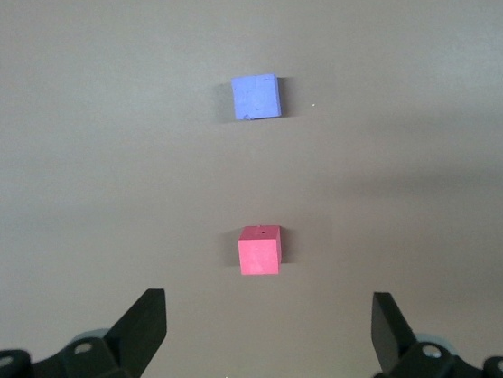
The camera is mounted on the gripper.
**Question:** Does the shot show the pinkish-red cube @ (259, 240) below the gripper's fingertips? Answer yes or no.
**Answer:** No.

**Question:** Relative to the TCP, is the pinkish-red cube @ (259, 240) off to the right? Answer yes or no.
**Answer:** No.

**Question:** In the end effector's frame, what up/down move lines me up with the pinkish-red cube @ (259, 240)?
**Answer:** The gripper should go 66 mm down.

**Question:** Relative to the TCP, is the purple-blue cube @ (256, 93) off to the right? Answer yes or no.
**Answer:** No.

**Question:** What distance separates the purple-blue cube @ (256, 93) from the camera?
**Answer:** Roughly 492 mm from the viewpoint.

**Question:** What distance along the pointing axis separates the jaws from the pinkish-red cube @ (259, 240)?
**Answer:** Roughly 372 mm ahead of the tips.

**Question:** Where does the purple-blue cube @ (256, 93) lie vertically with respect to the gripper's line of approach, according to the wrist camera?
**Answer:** Should be 153 mm up.

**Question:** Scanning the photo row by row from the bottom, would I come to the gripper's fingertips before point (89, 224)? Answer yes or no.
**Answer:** Yes.

